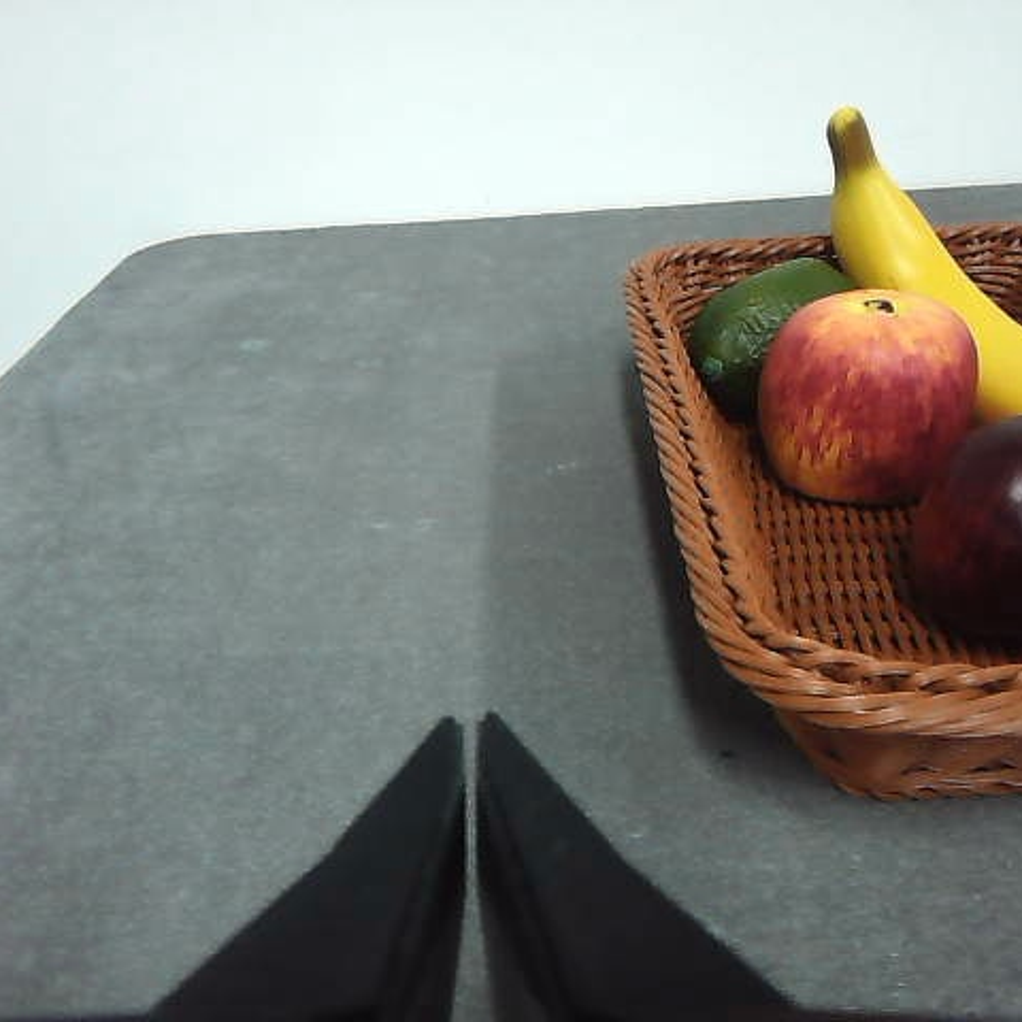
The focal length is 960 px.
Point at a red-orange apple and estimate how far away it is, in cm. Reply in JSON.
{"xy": [869, 371], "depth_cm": 30.7}
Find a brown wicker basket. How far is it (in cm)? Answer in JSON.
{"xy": [903, 707], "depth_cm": 19.9}
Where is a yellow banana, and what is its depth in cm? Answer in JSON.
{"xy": [888, 245], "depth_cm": 37.7}
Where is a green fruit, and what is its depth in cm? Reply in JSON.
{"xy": [737, 324], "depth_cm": 37.2}
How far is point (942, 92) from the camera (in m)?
0.65
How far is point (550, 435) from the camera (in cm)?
42.4
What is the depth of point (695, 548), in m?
0.25
